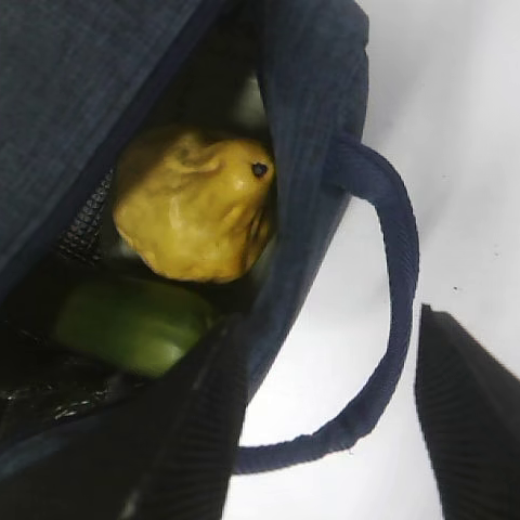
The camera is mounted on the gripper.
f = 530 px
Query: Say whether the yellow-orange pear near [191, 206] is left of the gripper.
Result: Yes
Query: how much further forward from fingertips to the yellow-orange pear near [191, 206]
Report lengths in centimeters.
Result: 9.7cm
